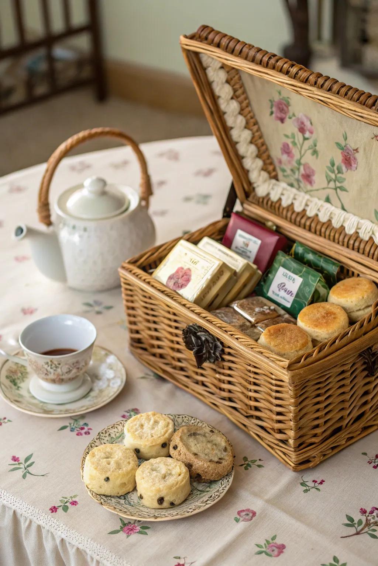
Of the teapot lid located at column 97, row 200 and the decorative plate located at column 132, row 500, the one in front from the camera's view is the decorative plate.
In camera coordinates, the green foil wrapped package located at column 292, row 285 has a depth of 1.3 meters.
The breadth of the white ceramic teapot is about 0.2 meters.
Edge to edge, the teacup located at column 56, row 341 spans 0.1 meters.
